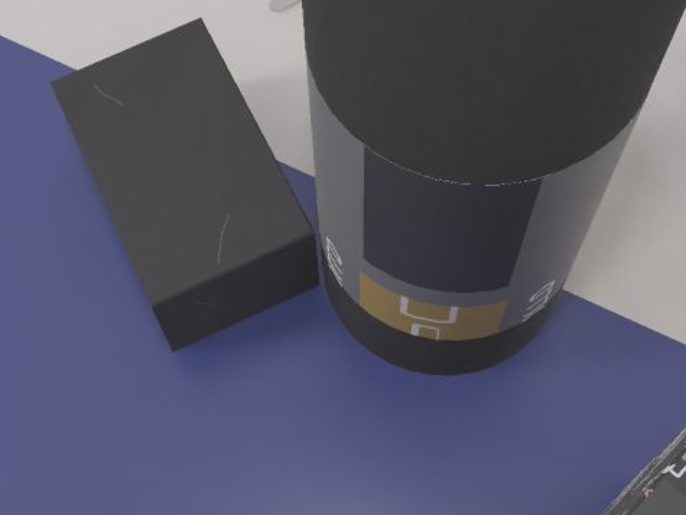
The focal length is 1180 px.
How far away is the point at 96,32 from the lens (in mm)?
484

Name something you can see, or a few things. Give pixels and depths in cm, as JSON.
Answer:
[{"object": "box", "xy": [189, 183], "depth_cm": 40.1}]

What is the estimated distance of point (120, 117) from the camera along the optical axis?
0.411 m

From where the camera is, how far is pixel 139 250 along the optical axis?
1.285ft

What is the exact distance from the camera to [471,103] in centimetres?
24.8

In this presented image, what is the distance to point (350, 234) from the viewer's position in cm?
34.6

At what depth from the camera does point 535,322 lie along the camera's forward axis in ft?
1.328

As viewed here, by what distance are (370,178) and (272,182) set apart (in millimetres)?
105

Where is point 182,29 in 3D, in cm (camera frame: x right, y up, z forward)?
(-5.8, 8.3, 42.5)

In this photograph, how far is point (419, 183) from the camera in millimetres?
288

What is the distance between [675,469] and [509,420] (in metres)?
0.189

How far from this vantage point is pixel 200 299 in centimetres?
39.8

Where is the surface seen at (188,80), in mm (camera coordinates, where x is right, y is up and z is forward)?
(-55, 63, 417)
